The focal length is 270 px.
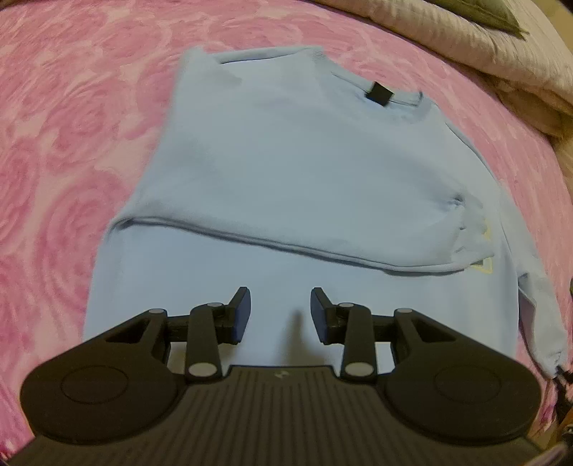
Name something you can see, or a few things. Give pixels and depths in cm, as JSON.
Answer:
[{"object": "pink blanket", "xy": [71, 107], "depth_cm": 20.3}, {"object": "light blue sweatshirt", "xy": [297, 172], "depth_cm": 23.9}]

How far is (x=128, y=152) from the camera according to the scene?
0.207 metres

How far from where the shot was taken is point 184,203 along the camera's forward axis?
200mm

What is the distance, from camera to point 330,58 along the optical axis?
312 millimetres

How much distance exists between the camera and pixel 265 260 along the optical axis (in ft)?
0.669

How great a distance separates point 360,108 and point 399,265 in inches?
7.49

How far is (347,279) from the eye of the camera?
0.709 feet

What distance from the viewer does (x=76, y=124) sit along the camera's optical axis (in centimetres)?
20.0

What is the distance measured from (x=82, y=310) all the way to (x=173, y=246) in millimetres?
90

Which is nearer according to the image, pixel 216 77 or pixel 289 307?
pixel 289 307

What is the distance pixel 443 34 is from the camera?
364 mm

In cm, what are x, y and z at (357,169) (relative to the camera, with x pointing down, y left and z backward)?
(-6.7, -7.4, -25.8)

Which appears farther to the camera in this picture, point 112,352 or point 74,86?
point 74,86

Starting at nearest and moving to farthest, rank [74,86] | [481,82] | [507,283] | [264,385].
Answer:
[264,385]
[74,86]
[507,283]
[481,82]

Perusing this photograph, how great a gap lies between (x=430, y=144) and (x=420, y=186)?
8.3cm

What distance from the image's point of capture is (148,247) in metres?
0.181

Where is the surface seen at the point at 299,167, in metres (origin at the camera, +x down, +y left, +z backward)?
(-0.063, -0.016, -0.242)

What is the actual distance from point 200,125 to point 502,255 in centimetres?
41.4
